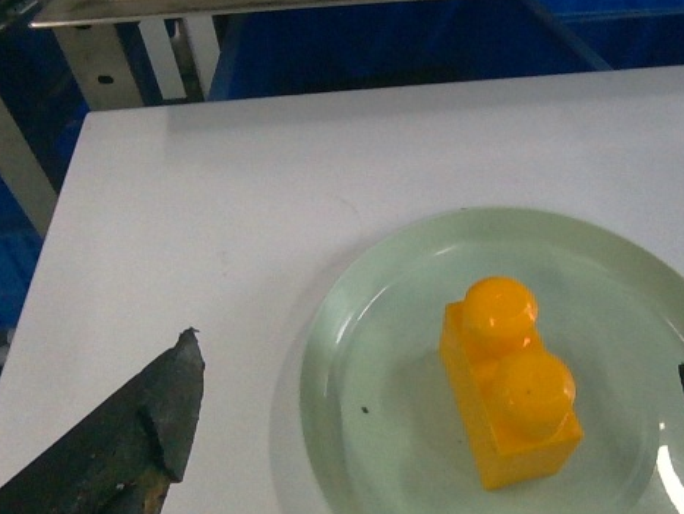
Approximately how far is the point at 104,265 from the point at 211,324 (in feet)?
0.24

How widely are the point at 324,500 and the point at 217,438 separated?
59 millimetres

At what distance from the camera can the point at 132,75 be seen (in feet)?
1.62

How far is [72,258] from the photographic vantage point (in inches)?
12.60

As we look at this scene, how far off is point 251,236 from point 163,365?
9.04 inches

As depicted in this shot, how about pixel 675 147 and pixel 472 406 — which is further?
pixel 675 147

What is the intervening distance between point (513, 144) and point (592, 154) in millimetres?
48

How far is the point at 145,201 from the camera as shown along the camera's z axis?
0.34 m

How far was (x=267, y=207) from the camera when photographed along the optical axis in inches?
13.12

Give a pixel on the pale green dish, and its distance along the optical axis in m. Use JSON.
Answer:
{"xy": [377, 460], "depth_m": 0.232}

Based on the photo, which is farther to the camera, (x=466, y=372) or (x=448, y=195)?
(x=448, y=195)

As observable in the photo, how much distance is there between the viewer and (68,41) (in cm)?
46.7

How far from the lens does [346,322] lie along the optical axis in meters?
0.27

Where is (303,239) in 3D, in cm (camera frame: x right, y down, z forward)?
(-2.0, -0.9, 31.4)

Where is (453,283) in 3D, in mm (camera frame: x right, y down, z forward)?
(53, 13, 281)

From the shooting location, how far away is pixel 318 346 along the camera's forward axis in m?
0.26

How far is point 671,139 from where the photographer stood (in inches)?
13.93

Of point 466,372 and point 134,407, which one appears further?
point 466,372

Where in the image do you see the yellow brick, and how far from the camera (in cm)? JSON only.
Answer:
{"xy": [511, 381], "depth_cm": 18.9}
